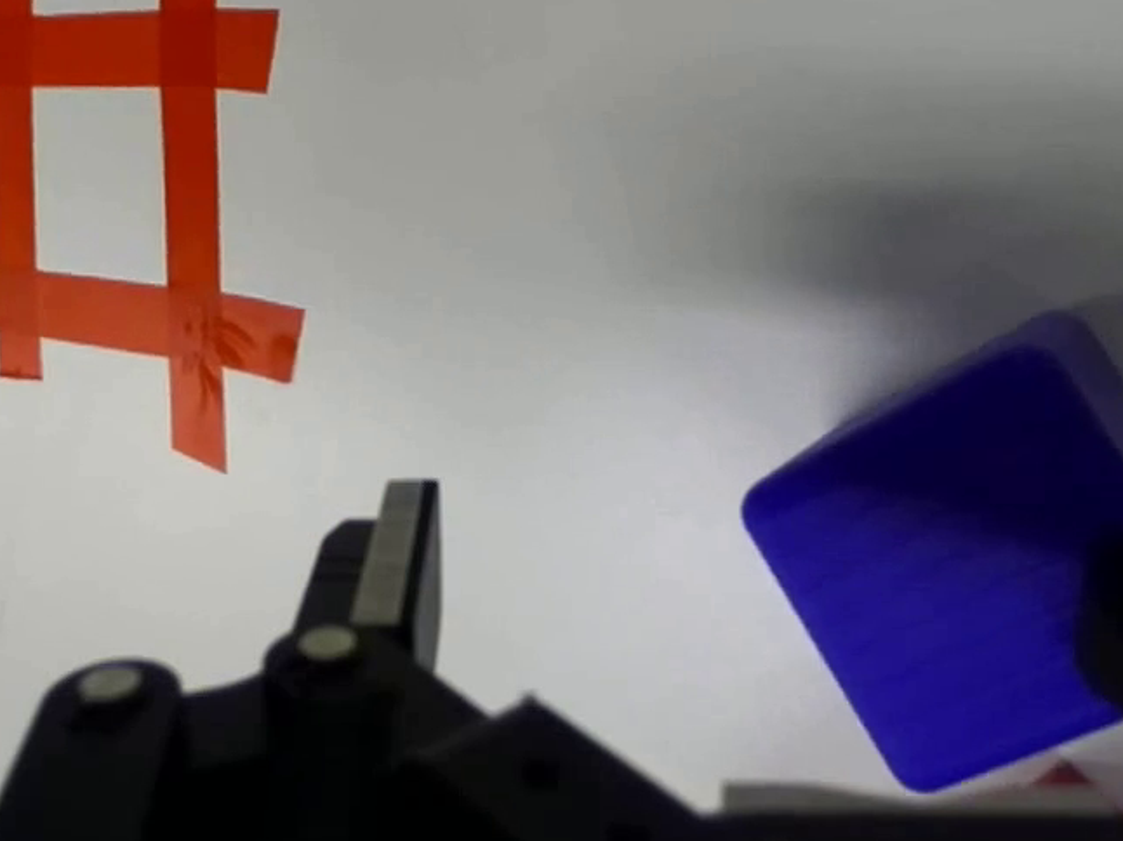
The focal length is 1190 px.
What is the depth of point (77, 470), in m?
0.325
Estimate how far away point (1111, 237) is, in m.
0.191
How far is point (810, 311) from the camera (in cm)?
21.7
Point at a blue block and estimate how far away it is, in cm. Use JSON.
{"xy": [927, 523], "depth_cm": 16.3}
